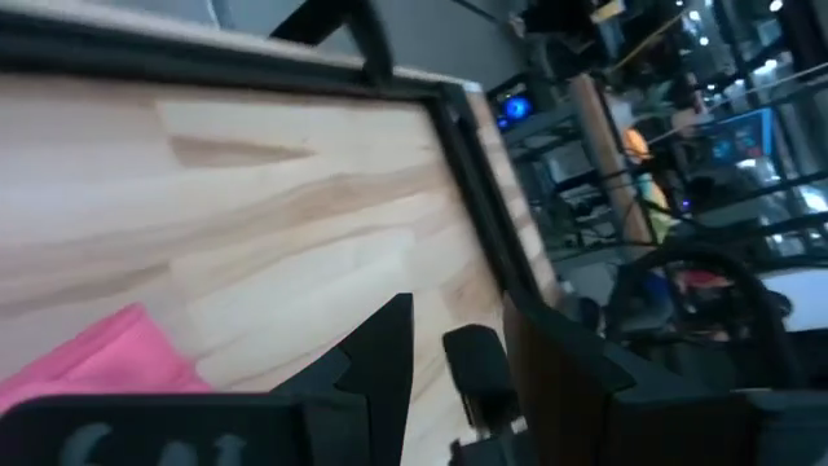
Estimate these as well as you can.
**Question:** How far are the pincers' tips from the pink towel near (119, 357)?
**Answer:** 6.2 inches.

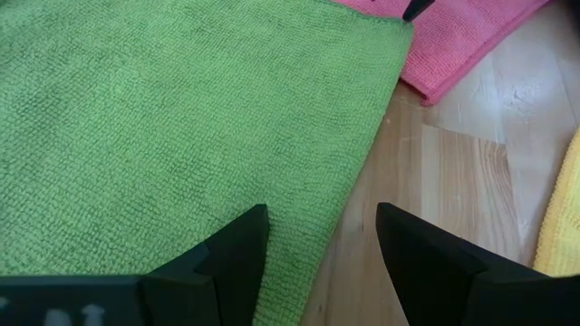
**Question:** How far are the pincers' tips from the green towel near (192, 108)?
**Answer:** 2.8 inches.

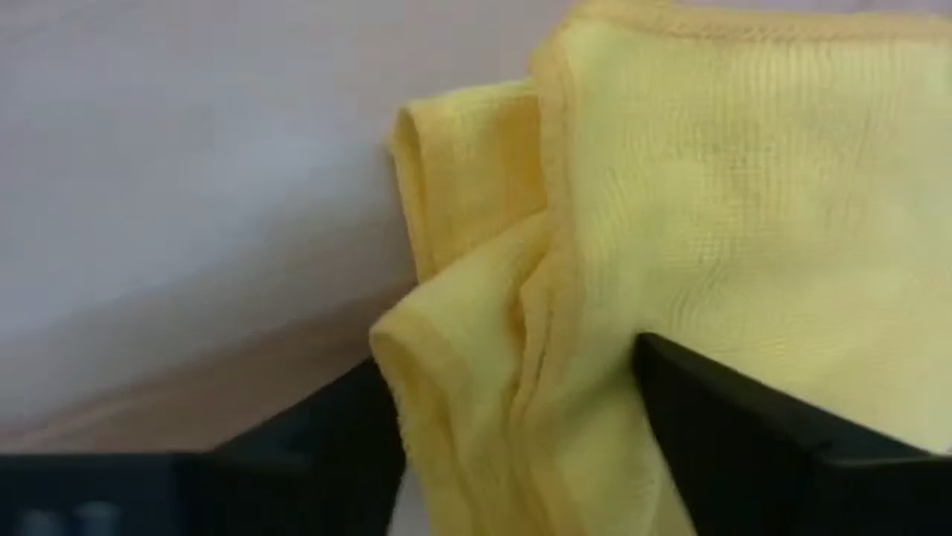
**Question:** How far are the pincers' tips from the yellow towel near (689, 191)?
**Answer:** 2.2 inches.

